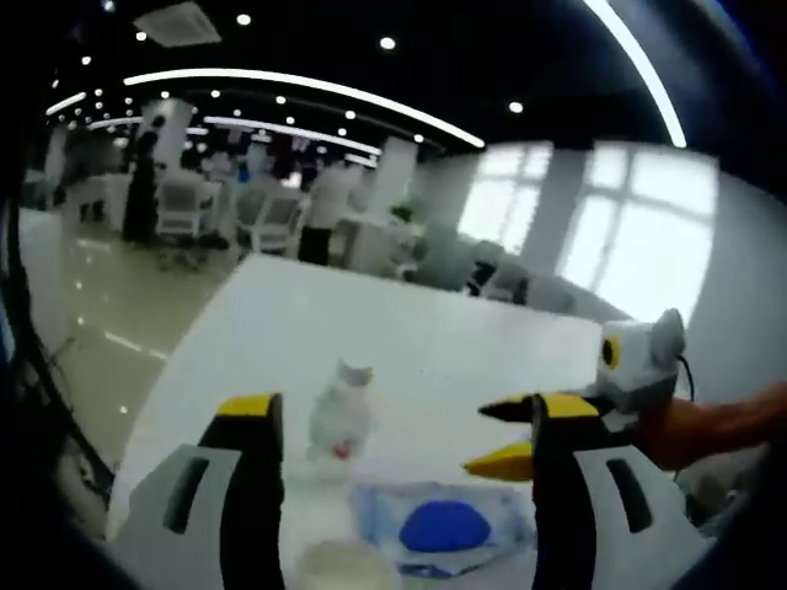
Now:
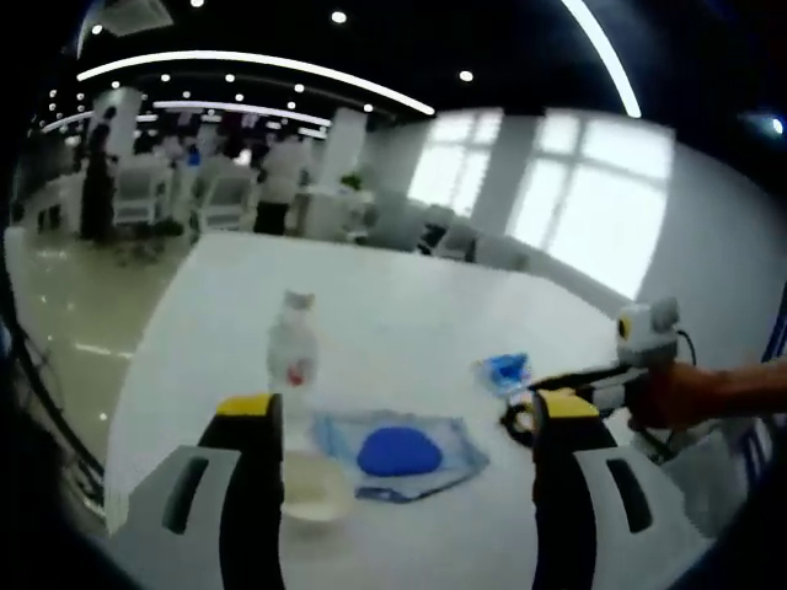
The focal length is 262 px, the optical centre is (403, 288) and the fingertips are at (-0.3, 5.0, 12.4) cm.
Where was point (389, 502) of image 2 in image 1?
[429, 578]
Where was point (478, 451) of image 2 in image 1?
[527, 525]
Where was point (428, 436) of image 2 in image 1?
[477, 510]
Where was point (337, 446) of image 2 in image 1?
[381, 519]
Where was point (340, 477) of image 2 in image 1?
[384, 566]
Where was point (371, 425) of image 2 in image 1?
[418, 499]
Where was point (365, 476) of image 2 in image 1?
[407, 552]
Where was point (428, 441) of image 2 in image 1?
[476, 515]
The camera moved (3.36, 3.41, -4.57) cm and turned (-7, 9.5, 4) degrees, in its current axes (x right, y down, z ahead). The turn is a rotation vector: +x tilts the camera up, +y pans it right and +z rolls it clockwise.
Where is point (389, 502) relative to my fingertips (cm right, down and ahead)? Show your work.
Match in image 1: (429, 578)
Lens distortion: too large to triangulate
Depth ≈ 21.5 cm
Right of the camera ≈ -1.6 cm
Down from the camera ≈ 23.4 cm
Offset = (right, down, depth) - fingertips = (-1.6, 23.4, 21.5) - (-0.3, 5.0, 12.4) = (-1.3, 18.4, 9.1) cm
Between the fingers? no
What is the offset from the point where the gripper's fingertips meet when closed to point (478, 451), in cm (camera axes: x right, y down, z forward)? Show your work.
Match in image 1: (527, 525)
Lens distortion: too large to triangulate
Depth ≈ 29.1 cm
Right of the camera ≈ 10.1 cm
Down from the camera ≈ 22.0 cm
Offset = (right, down, depth) - fingertips = (10.1, 22.0, 29.1) - (-0.3, 5.0, 12.4) = (10.4, 17.0, 16.7) cm
Between the fingers? no
